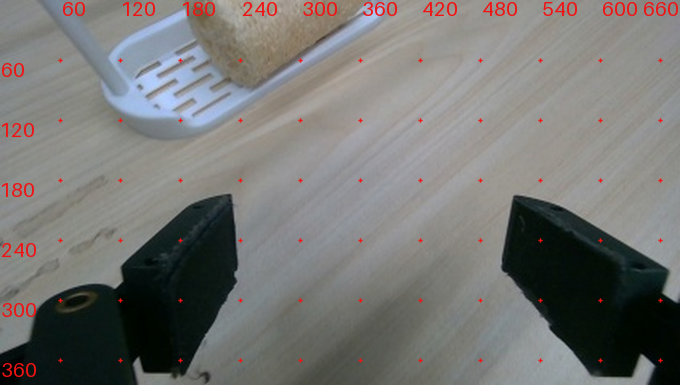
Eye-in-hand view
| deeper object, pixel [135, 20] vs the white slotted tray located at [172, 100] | pixel [135, 20] |
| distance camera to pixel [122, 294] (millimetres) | 65 |
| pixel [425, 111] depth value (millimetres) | 172 |
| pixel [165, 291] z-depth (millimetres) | 64 |
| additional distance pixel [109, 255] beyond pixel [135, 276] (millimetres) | 75 |
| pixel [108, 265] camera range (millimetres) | 137 |
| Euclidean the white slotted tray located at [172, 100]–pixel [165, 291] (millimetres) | 138 |
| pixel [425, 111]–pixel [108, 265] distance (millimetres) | 155 |
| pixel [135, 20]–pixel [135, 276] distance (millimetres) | 204 |
